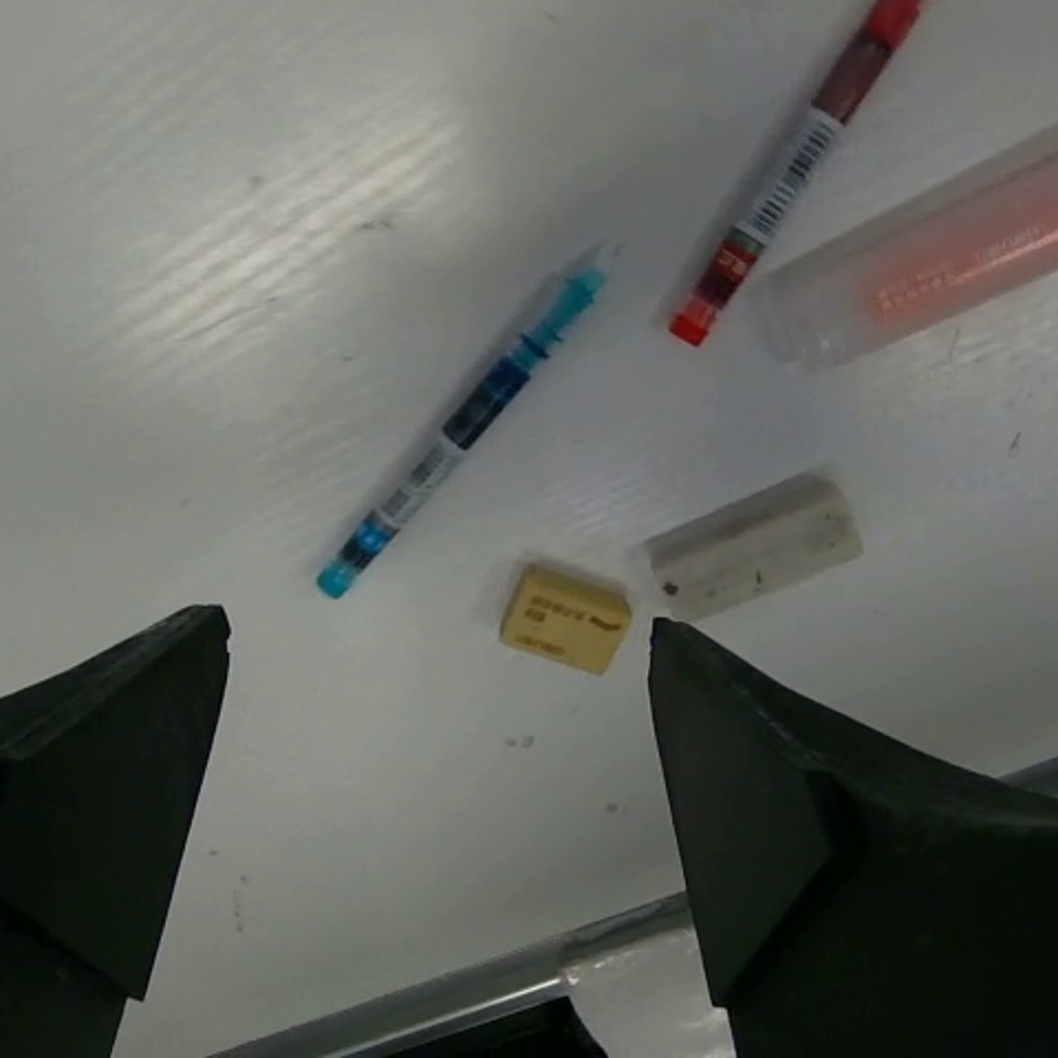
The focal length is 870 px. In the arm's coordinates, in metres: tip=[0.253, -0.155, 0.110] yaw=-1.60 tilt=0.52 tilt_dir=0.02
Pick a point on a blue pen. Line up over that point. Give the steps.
Blue pen: at (583, 285)
Where the gripper would land: (455, 475)
Error right in the image ≈ 0.032 m
Error up in the image ≈ 0.051 m
Image right, in the arm's axes = (cos(yaw), sin(yaw)) = (cos(-1.60), sin(-1.60)) = (-0.029, -1.000)
Image up, in the arm's axes = (-sin(yaw), cos(yaw)) = (1.000, -0.029)
Move = error right * image right + error up * image up = 0.032 * (-0.029, -1.000) + 0.051 * (1.000, -0.029) = (0.050, -0.033) m
New position = tip + move = (0.253, -0.155) + (0.050, -0.033) = (0.303, -0.188) m
Length of the move = sqrt(0.050^2 + (-0.033)^2) = 0.060 m
Already lined up (within 0.02 m)? 0.060 >= 0.02, so no
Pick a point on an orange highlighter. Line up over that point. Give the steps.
Orange highlighter: at (847, 303)
Where the gripper would land: (455, 475)
Error right in the image ≈ 0.097 m
Error up in the image ≈ 0.048 m
Image right, in the arm's axes = (cos(yaw), sin(yaw)) = (cos(-1.60), sin(-1.60)) = (-0.029, -1.000)
Image up, in the arm's axes = (-sin(yaw), cos(yaw)) = (1.000, -0.029)
Move = error right * image right + error up * image up = 0.097 * (-0.029, -1.000) + 0.048 * (1.000, -0.029) = (0.045, -0.098) m
New position = tip + move = (0.253, -0.155) + (0.045, -0.098) = (0.298, -0.253) m
Length of the move = sqrt(0.045^2 + (-0.098)^2) = 0.108 m
Already lined up (within 0.02 m)? 0.108 >= 0.02, so no
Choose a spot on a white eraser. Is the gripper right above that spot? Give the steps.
White eraser: at (783, 534)
Where the gripper would land: (455, 475)
Error right in the image ≈ 0.089 m
Error up in the image ≈ -0.013 m
Image right, in the arm's axes = (cos(yaw), sin(yaw)) = (cos(-1.60), sin(-1.60)) = (-0.029, -1.000)
Image up, in the arm's axes = (-sin(yaw), cos(yaw)) = (1.000, -0.029)
Move = error right * image right + error up * image up = 0.089 * (-0.029, -1.000) + (-0.013) * (1.000, -0.029) = (-0.016, -0.089) m
New position = tip + move = (0.253, -0.155) + (-0.016, -0.089) = (0.237, -0.244) m
Length of the move = sqrt((-0.016)^2 + (-0.089)^2) = 0.090 m
Lined up (within 0.02 m)? 0.090 >= 0.02, so no
